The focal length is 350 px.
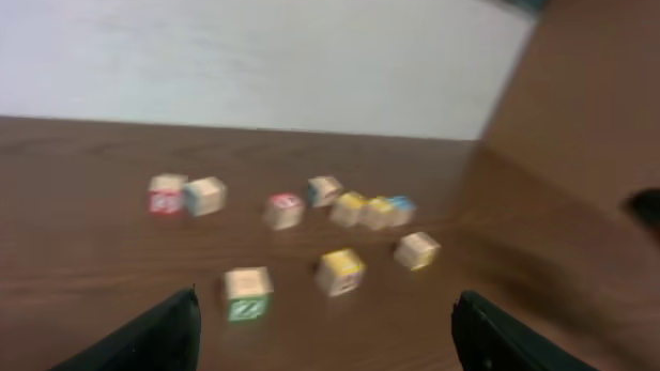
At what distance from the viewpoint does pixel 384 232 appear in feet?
1.57

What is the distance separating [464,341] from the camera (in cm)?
8.9

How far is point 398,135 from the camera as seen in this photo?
868 mm

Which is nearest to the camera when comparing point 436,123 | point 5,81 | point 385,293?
point 385,293

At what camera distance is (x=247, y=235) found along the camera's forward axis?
0.39 m

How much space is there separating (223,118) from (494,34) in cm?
69.6

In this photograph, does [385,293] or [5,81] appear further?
[5,81]

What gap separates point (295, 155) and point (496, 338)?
55.3cm

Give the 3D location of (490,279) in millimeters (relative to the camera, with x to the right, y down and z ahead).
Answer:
(210, 123, 454)

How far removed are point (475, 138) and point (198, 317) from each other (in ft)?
3.57

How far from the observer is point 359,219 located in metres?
0.48

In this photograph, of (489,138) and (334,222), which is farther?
(489,138)

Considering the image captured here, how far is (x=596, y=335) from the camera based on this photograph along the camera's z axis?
0.42 m

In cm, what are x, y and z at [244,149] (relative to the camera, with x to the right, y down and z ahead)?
(-14.2, -6.0, 57.3)

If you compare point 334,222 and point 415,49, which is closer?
point 334,222

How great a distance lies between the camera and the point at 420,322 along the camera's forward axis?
0.35 meters

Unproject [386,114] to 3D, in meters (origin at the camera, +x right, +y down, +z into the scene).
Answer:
(0.131, -0.164, 0.811)

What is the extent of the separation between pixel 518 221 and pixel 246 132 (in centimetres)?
52.9

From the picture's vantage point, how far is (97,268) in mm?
296

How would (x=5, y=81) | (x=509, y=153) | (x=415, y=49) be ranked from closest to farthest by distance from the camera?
(x=5, y=81)
(x=415, y=49)
(x=509, y=153)

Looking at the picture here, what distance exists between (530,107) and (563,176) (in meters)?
0.21

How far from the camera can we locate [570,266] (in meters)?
0.55

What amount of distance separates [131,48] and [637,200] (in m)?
0.65
